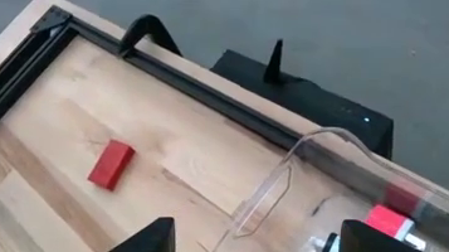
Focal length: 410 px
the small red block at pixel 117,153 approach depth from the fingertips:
41 cm
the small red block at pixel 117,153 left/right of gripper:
left
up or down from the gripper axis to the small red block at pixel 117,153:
down
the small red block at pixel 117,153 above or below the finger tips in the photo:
above
